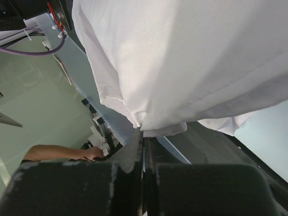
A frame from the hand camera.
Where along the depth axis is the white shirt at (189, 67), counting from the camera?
96 millimeters

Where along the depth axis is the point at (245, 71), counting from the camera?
88 millimeters

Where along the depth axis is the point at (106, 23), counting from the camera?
131 millimeters

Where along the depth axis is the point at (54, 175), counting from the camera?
32 millimeters

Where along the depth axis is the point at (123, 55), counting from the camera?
121 millimeters

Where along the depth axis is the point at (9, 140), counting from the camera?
1479 millimeters

